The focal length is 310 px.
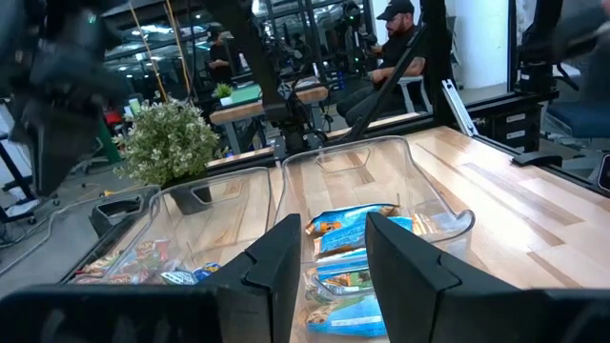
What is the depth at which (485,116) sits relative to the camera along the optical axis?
0.748 meters

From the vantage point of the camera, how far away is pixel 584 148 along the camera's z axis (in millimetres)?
1552

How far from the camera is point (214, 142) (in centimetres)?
59.7

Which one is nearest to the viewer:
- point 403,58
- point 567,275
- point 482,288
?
point 482,288

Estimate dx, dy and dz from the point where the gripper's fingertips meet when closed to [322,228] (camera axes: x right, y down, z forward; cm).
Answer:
(1.0, 5.2, 30.2)

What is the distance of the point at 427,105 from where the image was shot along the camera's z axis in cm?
76.5

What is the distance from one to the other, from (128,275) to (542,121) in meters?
0.934

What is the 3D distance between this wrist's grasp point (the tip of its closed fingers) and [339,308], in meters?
0.212

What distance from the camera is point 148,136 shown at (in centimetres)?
52.7

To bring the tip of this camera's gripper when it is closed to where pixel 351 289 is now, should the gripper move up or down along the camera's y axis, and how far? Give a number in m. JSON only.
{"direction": "down", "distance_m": 0.089}

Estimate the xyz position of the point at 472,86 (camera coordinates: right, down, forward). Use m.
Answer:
(1.917, -1.030, 3.564)

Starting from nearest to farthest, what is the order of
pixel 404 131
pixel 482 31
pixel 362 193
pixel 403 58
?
pixel 362 193
pixel 403 58
pixel 404 131
pixel 482 31

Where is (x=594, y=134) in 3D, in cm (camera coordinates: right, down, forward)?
(135.7, -18.9, 144.4)

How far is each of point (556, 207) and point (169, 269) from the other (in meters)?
0.509

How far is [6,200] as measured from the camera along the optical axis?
3103 mm

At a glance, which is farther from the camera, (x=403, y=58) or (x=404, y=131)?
(x=404, y=131)

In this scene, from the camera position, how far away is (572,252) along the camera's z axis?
0.996 feet

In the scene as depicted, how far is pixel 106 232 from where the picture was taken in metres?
0.609

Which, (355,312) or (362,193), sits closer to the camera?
(355,312)

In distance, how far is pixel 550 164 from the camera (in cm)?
47.2

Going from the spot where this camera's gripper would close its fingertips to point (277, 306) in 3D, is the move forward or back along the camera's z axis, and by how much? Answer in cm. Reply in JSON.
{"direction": "back", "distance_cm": 4.3}

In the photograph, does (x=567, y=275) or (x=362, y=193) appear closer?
(x=567, y=275)

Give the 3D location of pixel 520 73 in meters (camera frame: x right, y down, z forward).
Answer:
(0.530, -0.251, 0.759)

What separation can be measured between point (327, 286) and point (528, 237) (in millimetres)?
231

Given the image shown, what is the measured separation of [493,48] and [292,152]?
353.8cm

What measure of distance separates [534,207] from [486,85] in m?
3.717

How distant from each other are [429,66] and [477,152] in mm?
247
